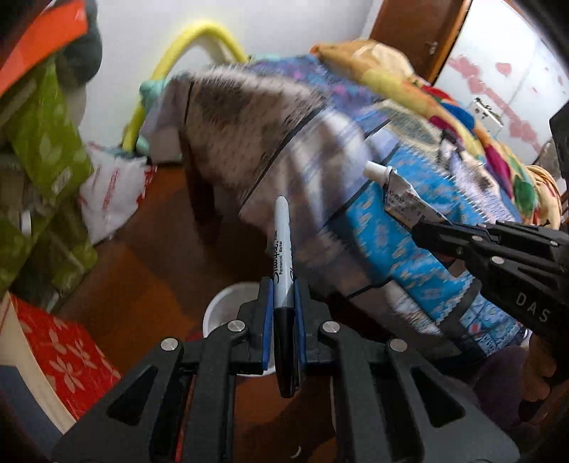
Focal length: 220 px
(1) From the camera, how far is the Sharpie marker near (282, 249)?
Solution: 0.133 meters
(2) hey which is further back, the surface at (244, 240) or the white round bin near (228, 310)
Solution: the surface at (244, 240)
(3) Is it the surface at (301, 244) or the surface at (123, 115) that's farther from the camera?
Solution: the surface at (123, 115)
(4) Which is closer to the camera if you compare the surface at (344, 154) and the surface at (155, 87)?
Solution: the surface at (344, 154)
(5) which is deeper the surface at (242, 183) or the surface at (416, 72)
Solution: the surface at (416, 72)
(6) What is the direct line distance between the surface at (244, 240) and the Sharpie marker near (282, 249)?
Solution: 0.561 meters
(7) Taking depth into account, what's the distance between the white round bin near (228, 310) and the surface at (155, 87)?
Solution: 0.756 meters
